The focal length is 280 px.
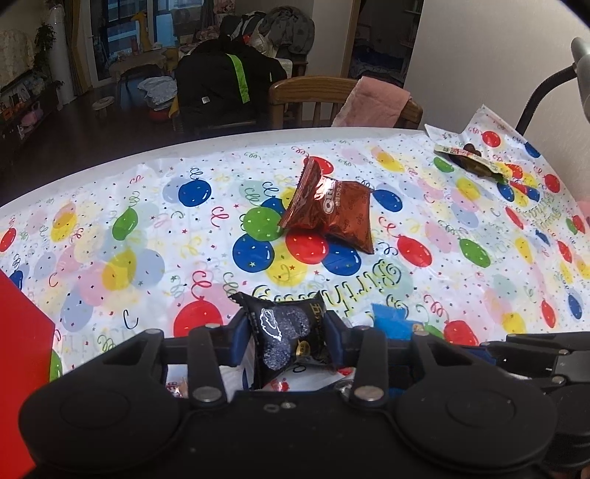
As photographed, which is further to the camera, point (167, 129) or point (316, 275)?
point (167, 129)

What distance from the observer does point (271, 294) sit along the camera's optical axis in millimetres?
240

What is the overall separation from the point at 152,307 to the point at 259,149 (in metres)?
0.279

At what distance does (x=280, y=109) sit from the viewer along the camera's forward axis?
25.82 inches

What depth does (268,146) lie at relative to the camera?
403 mm

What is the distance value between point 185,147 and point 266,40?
1647 mm

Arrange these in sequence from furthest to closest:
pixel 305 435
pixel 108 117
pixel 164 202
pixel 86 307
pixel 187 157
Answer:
1. pixel 108 117
2. pixel 187 157
3. pixel 164 202
4. pixel 86 307
5. pixel 305 435

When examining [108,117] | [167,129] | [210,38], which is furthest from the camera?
[210,38]

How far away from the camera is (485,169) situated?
0.416m

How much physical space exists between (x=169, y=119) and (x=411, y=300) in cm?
229.5

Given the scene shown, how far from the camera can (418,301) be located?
0.246 m

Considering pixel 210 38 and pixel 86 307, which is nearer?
pixel 86 307

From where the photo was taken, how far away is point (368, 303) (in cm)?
24.1

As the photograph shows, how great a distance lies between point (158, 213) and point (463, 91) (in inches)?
37.56

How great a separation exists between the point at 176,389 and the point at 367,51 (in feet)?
13.500

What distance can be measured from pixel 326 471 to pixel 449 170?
0.480 m

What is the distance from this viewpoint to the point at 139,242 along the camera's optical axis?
262 mm

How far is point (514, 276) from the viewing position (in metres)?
0.266

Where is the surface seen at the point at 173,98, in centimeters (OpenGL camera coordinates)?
(-96.4, 126.0, -187.7)

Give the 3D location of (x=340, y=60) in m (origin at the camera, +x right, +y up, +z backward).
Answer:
(0.378, 1.409, -1.653)

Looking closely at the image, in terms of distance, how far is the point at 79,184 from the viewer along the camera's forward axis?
0.321 m

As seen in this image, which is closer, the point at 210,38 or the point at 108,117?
the point at 108,117

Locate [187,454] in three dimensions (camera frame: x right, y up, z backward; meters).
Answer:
(-0.020, -0.040, -0.041)
